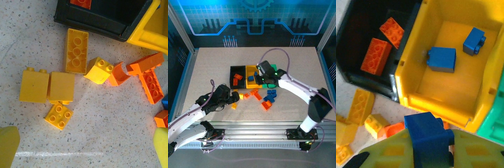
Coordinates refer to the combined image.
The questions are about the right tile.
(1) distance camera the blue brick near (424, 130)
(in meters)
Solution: It's roughly 0.075 meters from the lens.
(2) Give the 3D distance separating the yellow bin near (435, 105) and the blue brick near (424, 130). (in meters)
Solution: 0.120 meters
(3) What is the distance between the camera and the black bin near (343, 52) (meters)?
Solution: 0.235 meters.
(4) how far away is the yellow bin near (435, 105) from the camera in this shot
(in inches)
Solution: It's 7.6 inches away.
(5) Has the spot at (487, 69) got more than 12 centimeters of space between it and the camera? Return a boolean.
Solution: true
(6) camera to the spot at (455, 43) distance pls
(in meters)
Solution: Around 0.241 meters.
